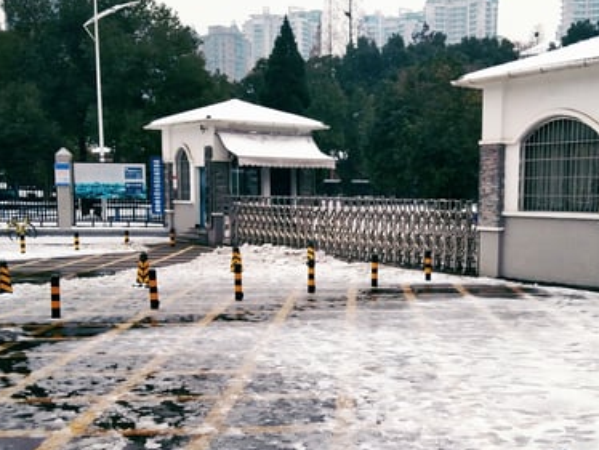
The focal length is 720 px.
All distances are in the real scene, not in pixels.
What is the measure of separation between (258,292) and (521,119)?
7019 millimetres

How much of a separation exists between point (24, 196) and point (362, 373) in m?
39.7

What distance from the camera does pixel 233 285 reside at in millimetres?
16665

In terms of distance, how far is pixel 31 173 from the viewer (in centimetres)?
4617

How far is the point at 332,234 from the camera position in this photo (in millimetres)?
21955

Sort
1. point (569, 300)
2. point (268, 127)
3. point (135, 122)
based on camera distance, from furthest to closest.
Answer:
point (135, 122), point (268, 127), point (569, 300)

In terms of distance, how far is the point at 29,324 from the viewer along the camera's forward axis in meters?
12.3

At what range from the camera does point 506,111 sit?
53.2 ft

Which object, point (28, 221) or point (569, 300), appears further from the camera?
point (28, 221)

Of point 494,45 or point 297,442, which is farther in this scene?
point 494,45

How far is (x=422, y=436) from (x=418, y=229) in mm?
12652

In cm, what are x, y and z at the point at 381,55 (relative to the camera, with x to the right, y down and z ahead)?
(881, -1794, 7660)

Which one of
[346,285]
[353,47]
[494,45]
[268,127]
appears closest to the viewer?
[346,285]

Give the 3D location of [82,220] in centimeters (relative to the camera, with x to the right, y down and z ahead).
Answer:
(-1110, -20, 3880)

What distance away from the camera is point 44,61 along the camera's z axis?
4753cm

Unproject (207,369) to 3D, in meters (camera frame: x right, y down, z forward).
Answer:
(-1.14, 1.81, 9.12)

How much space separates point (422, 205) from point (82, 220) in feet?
80.9

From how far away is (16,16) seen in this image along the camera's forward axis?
50388 millimetres

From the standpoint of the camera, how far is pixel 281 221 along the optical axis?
79.7ft

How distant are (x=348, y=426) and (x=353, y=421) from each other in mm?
140

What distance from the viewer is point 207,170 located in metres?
27.1

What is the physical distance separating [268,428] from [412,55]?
69.9 meters

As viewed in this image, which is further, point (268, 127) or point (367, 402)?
point (268, 127)
